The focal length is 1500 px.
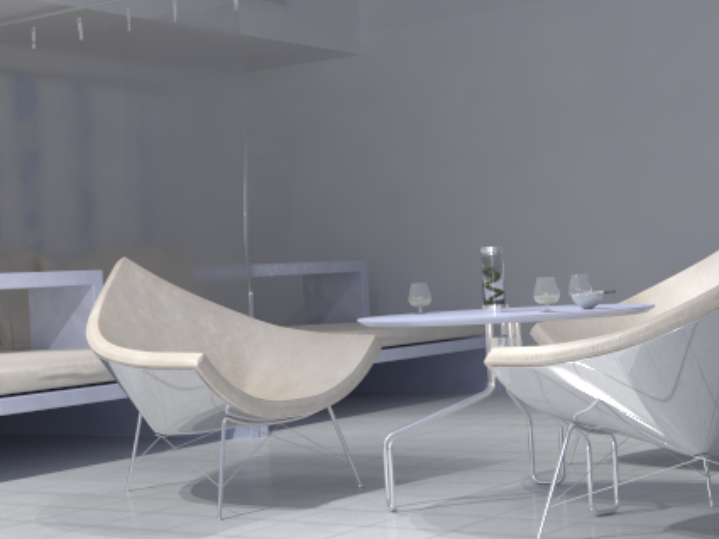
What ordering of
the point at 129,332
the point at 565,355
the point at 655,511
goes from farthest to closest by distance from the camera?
the point at 129,332, the point at 655,511, the point at 565,355

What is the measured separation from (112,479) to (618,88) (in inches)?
162

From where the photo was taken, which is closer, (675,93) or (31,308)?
(31,308)

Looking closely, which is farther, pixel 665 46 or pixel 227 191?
pixel 665 46

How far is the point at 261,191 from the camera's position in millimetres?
9498

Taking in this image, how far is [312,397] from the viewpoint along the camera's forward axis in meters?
4.47

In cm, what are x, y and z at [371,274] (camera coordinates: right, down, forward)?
(7, 3, 906)

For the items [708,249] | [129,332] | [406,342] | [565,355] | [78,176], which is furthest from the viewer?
[708,249]

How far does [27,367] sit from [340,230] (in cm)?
410

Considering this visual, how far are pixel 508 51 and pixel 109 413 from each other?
129 inches

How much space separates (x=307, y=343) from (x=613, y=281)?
3690 mm

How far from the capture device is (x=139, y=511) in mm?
4408

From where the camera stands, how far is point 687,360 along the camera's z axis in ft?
10.8

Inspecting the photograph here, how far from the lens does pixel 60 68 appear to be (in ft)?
22.7

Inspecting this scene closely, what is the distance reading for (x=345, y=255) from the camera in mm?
9155

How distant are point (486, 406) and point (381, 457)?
1.91 m

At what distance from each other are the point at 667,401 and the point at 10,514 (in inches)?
82.4

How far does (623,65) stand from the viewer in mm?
8148

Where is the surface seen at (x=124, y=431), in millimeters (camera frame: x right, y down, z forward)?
(-1051, 725, 6676)

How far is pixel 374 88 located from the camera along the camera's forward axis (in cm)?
901

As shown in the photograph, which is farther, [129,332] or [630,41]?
[630,41]

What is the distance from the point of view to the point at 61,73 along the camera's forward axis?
6.92 metres

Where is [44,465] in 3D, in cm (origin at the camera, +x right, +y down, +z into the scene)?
(-120, 75, 569)
